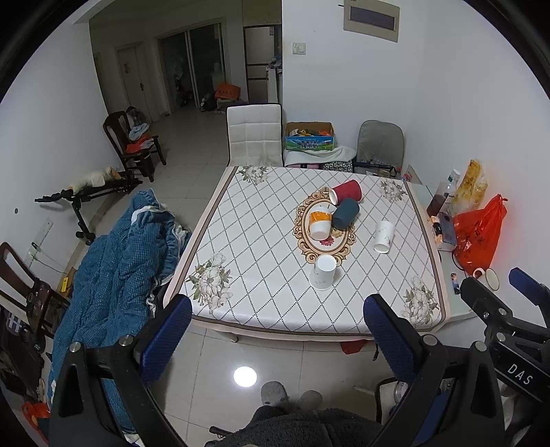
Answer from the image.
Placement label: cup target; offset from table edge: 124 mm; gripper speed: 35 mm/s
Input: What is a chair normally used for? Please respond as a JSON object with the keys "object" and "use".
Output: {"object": "chair", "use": "sitting"}
Input: What is the distance between the camera and the white chair @ (255, 135)? Tell me briefly.
Output: Roughly 138.8 centimetres from the viewpoint.
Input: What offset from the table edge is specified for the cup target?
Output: The specified offset from the table edge is 124 mm.
Input: Say which is more distant from the camera: the patterned table @ (261, 241) or the surface at (135, 155). Tell me briefly.
Output: The surface at (135, 155) is the farther one.
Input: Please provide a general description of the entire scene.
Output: The scene shows an indoor room with a tiled floor and white walls, viewed from above a table with a patterned white covering. Several cups rest on the table, and chairs and assorted household items surround it. Black robotic arms extend into view from the right and from below.
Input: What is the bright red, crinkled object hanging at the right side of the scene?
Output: It appears to be a red plastic bag.
